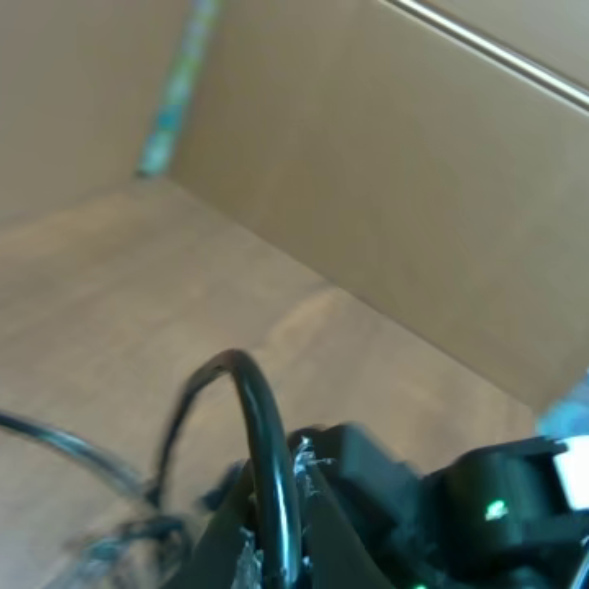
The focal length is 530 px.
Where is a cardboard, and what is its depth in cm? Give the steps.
Pixel: (503, 221)
Edges: (384, 311), (508, 71)
Apparent size = √((508 − 384)² + (311 − 71)²) = 270 px
True size ≈ 41.9 cm
Depth = focal length × true size ÷ apparent size = 530 × 41.9 ÷ 270 = 82.2 cm
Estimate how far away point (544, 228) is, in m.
0.80
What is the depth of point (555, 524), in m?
0.25
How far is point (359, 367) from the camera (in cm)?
79.3
